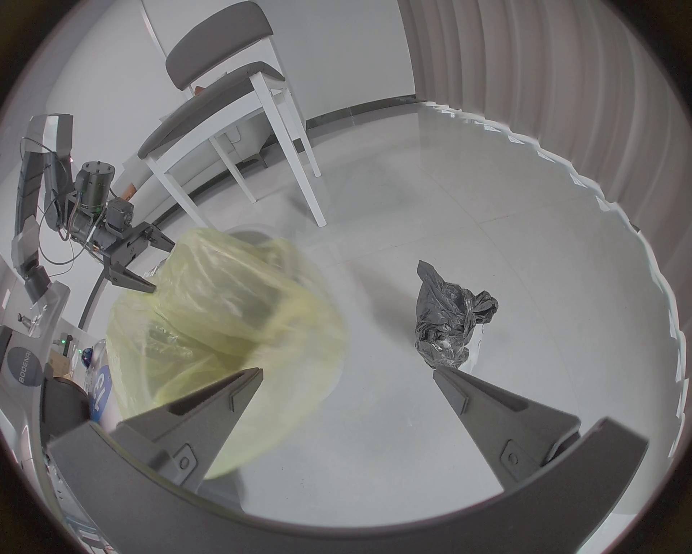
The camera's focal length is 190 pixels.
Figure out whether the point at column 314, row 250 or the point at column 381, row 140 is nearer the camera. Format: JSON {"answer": "point at column 314, row 250"}
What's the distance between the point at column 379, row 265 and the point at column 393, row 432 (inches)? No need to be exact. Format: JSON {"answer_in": 13}
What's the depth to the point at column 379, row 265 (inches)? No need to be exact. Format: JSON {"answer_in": 16}
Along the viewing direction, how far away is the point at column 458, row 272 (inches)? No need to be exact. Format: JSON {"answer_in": 14}
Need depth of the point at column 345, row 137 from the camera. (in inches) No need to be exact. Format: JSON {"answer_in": 41}
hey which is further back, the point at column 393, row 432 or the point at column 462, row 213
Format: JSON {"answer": "point at column 462, row 213"}
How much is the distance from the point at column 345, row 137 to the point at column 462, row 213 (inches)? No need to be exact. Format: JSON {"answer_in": 39}
